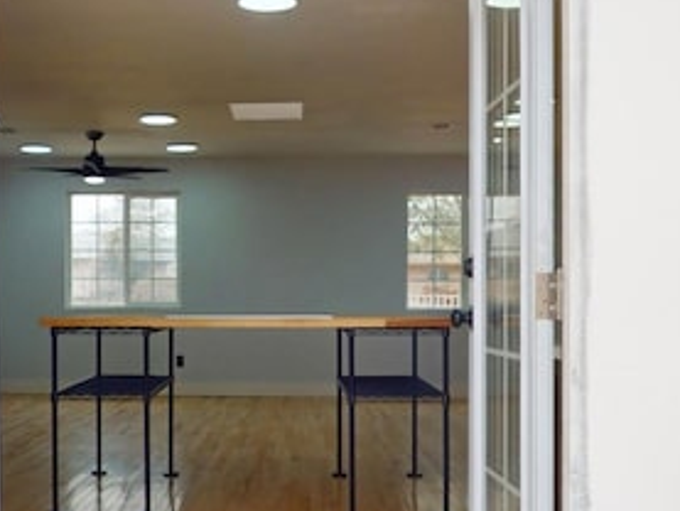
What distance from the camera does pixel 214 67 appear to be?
4961 millimetres

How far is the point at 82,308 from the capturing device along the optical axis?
891 cm

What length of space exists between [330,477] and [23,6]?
2.94 meters

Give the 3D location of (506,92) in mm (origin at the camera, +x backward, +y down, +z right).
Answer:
(-2400, -398, 404)

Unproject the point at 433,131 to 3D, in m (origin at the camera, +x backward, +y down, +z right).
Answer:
(-7.35, -0.93, 0.69)

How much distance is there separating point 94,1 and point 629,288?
2570 millimetres

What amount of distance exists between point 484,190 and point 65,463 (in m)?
3.73

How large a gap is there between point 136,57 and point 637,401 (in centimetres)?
343

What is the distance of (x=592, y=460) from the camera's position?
6.29ft

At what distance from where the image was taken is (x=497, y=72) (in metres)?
2.51

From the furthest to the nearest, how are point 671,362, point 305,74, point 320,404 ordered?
point 320,404 > point 305,74 > point 671,362

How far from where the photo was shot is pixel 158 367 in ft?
29.3

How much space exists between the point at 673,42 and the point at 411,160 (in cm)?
709

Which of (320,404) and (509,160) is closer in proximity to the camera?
(509,160)

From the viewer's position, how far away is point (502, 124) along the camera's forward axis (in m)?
2.44

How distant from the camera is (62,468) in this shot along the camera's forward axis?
5283mm

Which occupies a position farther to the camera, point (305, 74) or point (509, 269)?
point (305, 74)

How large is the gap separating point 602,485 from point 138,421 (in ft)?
18.9

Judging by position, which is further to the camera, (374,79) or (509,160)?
(374,79)

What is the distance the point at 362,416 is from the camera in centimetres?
758

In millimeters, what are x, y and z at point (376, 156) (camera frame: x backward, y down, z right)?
(-8899, -912, 326)

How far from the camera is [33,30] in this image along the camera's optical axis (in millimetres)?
4109

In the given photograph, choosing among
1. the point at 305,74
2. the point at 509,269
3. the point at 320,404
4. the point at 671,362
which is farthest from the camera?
the point at 320,404
